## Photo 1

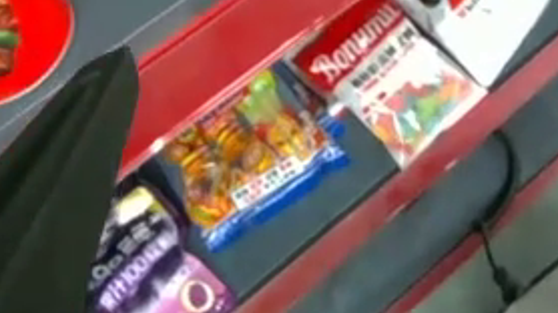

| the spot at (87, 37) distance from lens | 28.5 centimeters |
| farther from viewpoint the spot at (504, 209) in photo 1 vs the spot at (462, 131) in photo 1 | The spot at (504, 209) in photo 1 |
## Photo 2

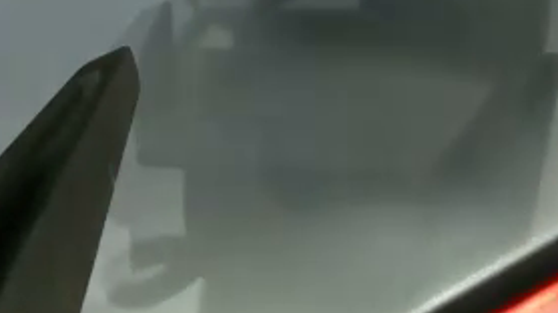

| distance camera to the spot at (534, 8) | 15.8 centimeters |
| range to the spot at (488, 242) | 16.2 centimeters |
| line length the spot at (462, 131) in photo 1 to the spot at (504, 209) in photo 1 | 40.2 centimeters |
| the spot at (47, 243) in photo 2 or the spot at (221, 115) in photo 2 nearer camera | The spot at (47, 243) in photo 2 |
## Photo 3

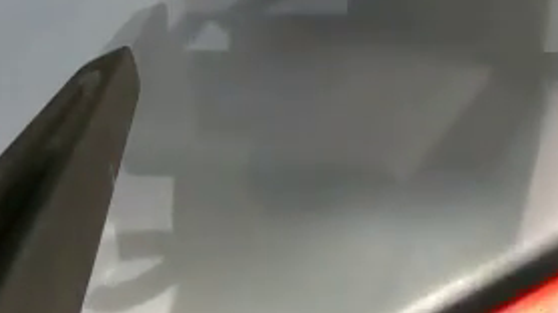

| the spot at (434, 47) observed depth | 16.2 centimeters |
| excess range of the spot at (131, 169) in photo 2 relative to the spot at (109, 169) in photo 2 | 5.4 centimeters |
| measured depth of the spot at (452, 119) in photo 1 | 67.7 centimeters |
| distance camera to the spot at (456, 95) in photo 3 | 16.2 centimeters |
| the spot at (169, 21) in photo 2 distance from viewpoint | 17.2 centimeters |
